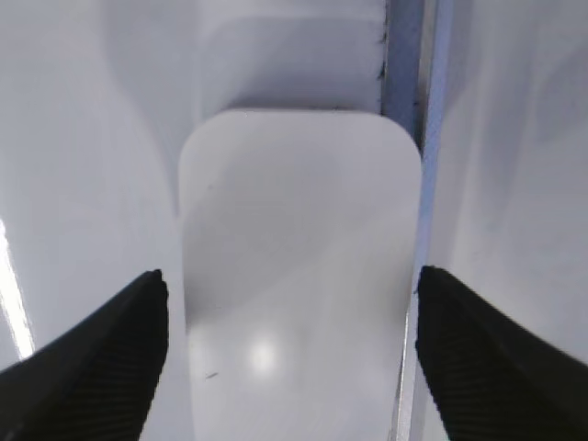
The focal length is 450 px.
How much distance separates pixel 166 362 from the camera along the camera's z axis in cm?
16.7

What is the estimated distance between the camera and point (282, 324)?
12.4cm

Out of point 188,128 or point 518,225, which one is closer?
point 188,128

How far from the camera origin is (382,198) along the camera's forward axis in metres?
0.112

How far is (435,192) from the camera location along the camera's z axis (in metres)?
0.151

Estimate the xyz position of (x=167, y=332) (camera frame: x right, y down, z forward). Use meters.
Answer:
(-0.033, 0.033, 0.117)

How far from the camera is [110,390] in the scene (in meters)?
0.084

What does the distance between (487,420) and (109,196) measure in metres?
0.117

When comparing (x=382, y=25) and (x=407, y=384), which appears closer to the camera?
(x=382, y=25)

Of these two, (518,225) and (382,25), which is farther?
(518,225)

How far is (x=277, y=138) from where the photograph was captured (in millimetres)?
107

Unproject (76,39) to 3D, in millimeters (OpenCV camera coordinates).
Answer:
(-59, -44, 122)

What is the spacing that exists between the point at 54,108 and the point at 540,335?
0.622 feet

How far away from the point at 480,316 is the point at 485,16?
0.282 ft

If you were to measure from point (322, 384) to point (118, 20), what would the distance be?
11.6cm

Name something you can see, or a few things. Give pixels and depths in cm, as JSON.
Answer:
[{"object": "eraser", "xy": [299, 249], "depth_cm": 11.5}]

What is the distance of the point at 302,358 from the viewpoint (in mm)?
129

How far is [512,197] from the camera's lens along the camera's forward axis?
0.154 meters
